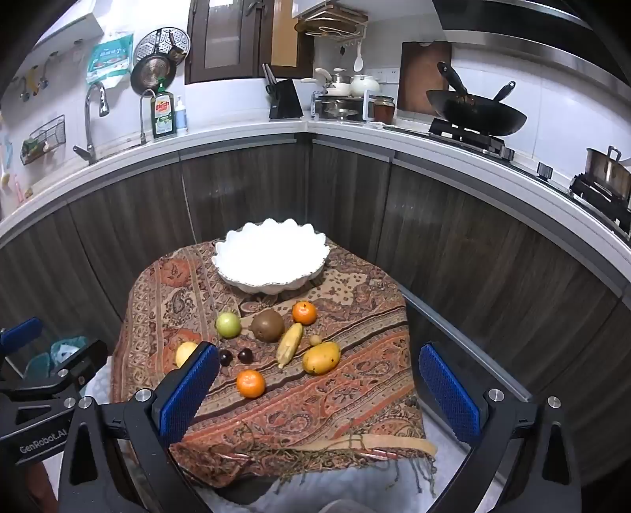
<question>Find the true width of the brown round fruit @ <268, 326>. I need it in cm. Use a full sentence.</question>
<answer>The estimated width of the brown round fruit @ <268, 326> is 6.0 centimetres.</answer>
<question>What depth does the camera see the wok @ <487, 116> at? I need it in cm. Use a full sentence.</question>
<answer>From the viewpoint of this photo, the wok @ <487, 116> is 41.1 centimetres away.</answer>
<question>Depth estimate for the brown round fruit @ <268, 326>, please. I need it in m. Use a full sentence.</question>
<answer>In this image, the depth of the brown round fruit @ <268, 326> is roughly 0.416 metres.</answer>
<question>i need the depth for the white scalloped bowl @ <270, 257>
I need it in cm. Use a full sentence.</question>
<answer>The white scalloped bowl @ <270, 257> has a depth from the camera of 64.7 centimetres.</answer>
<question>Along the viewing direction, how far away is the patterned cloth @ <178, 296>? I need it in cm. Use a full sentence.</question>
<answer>From the viewpoint of this photo, the patterned cloth @ <178, 296> is 51.2 centimetres away.</answer>
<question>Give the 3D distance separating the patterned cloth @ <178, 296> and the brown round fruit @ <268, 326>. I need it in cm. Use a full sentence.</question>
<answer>From the patterned cloth @ <178, 296> to the brown round fruit @ <268, 326> it is 26.8 centimetres.</answer>
